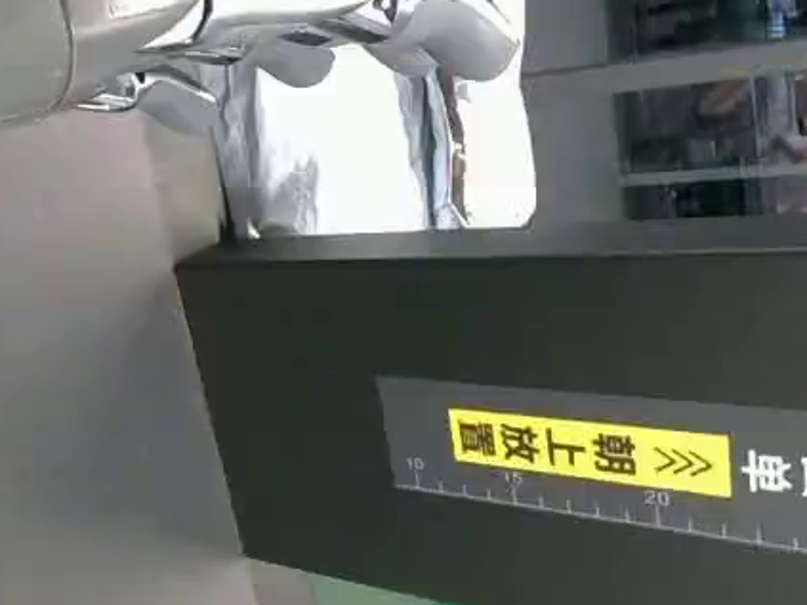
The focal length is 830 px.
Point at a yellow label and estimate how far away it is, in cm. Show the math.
Position in the image: (664, 458)
Opposite edges: (450, 439), (729, 466)
Apparent span = sqrt((729 - 450)^2 + (466 - 439)^2) = 280 px
Physical span: about 8.6 cm
Distance from the camera = focal length * physical span / apparent span = 830 * 8.6 / 280 = 25.5 cm
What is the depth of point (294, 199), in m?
0.36
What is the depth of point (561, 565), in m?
0.28
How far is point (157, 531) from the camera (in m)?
0.33
